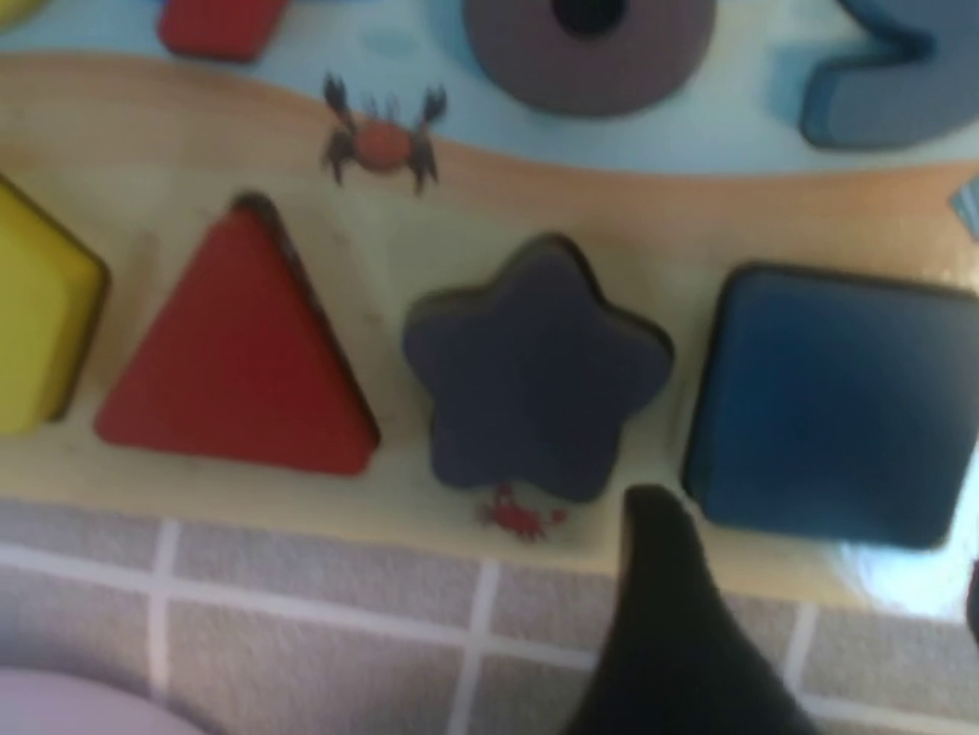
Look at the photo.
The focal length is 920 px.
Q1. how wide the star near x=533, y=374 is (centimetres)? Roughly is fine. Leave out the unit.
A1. 3

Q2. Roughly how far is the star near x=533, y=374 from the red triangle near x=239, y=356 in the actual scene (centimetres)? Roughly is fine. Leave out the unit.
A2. 4

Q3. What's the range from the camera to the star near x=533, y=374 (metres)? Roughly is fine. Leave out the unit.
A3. 0.12

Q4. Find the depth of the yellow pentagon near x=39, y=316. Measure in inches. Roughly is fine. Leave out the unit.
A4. 5

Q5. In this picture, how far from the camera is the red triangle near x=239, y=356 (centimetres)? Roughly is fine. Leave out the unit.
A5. 12

